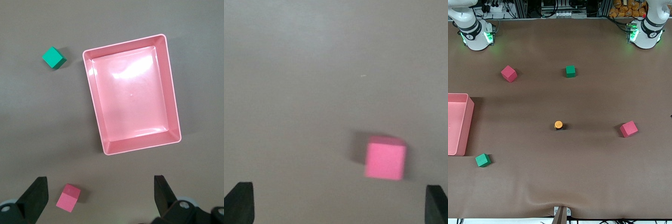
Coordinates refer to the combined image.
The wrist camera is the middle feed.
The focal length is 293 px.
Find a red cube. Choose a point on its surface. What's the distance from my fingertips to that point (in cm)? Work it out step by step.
Where the fingertips would meet: at (340, 201), depth ≈ 16.4 cm
Red cube: at (385, 159), depth ≈ 49.2 cm
Forward = object depth - fingertip depth = 49.2 - 16.4 = 32.8 cm
Right of the fingertips ≈ 5.5 cm
Down from the fingertips ≈ 5.4 cm
Distance = √(forward² + right² + down²) = √(32.8² + 5.5² + 5.4²) = 33.7 cm
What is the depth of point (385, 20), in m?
0.540
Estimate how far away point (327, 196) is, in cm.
56.3
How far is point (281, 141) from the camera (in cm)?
56.4
